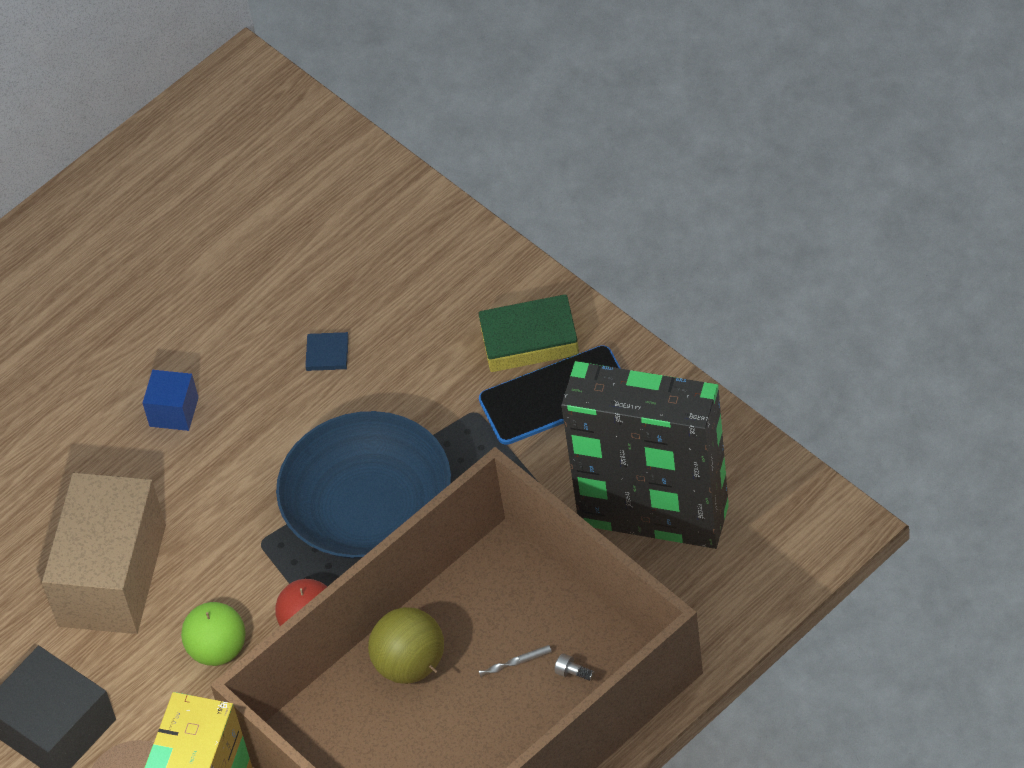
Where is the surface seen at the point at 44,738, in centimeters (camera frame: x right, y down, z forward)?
(-48.2, 36.5, 389.9)

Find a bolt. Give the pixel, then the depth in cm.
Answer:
(572, 668), 393.4 cm

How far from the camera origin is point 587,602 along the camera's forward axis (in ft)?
13.12

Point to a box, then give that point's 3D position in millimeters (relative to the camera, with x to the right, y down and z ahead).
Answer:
[104,553], at (-430, 179, 3990)

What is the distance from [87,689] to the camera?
3928 mm

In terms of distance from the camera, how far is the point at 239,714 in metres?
3.83

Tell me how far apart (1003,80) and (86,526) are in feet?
6.09

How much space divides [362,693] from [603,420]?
0.39 meters

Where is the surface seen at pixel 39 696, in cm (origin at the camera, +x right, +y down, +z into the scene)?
(-49.1, 32.5, 392.9)

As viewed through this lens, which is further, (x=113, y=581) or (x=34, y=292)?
(x=34, y=292)

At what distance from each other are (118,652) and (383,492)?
0.34 meters

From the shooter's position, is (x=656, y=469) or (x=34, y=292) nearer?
(x=656, y=469)

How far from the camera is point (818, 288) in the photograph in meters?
5.17

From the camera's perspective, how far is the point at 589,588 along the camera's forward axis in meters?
4.01

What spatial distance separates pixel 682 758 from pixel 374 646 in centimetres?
94.0

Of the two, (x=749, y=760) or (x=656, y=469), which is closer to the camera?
(x=656, y=469)

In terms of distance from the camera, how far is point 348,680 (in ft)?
13.03

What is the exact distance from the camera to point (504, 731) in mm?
3917

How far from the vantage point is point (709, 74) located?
5410 mm
